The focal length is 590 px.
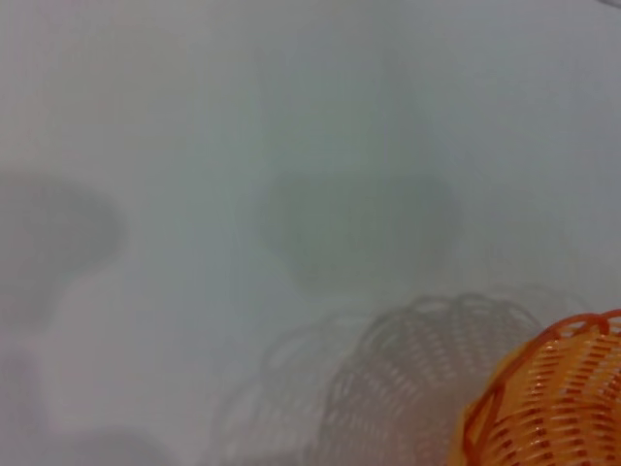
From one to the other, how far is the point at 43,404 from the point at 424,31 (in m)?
0.273

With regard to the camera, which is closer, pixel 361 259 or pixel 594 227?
pixel 361 259

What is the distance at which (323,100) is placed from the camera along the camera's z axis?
0.914 feet

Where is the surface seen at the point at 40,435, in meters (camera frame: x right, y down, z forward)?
(-0.077, 0.059, 0.175)

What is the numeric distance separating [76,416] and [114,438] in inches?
0.54

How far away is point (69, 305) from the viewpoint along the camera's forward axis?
0.624 ft

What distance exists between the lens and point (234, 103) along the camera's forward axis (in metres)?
0.250

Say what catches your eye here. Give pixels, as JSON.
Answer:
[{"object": "basket", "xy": [555, 406]}]

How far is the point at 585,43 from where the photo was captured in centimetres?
44.2

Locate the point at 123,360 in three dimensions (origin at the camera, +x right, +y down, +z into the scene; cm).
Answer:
(-5.9, 4.1, 19.4)

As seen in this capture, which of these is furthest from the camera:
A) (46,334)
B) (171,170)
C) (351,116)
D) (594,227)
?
(594,227)

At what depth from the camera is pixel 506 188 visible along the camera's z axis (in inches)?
13.18

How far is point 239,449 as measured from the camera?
206 millimetres

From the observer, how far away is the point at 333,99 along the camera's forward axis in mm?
282

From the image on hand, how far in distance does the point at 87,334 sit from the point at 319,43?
0.580 feet

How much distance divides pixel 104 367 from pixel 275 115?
0.422 ft

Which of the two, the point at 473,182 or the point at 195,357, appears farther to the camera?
the point at 473,182

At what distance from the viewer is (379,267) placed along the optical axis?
266 mm
